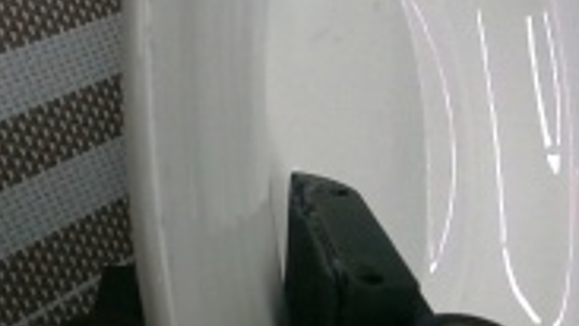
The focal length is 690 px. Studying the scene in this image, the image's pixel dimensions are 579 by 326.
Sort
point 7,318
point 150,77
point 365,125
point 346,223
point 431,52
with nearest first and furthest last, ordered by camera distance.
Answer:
point 150,77 < point 346,223 < point 7,318 < point 365,125 < point 431,52

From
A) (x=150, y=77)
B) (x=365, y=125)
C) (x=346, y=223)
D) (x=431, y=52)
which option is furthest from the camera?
(x=431, y=52)

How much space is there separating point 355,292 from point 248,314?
0.44 inches

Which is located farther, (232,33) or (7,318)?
(7,318)

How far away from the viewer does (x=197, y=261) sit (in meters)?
0.067

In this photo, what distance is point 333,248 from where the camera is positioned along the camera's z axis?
0.262 ft

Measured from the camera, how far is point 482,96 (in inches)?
6.98

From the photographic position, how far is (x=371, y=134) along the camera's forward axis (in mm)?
148

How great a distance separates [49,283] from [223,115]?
6.8 centimetres

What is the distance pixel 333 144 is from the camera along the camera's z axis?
0.136 metres

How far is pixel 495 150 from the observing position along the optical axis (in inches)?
7.02

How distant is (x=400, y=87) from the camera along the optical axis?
6.25 inches

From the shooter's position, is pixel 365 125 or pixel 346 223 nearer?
pixel 346 223

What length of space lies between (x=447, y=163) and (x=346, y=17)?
49 millimetres

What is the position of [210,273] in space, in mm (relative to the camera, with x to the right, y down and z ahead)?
(-8, 11, 68)

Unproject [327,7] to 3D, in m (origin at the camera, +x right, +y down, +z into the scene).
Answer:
(0.007, -0.030, 0.136)

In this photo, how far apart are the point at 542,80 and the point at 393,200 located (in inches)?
2.15

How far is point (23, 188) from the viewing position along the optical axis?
11.9cm

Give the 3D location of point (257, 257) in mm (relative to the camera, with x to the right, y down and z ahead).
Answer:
(-4, 10, 74)

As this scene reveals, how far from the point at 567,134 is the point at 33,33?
0.433ft

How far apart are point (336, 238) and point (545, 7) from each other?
0.120 m

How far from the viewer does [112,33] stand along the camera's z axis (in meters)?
0.133

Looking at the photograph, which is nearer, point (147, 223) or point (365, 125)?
point (147, 223)
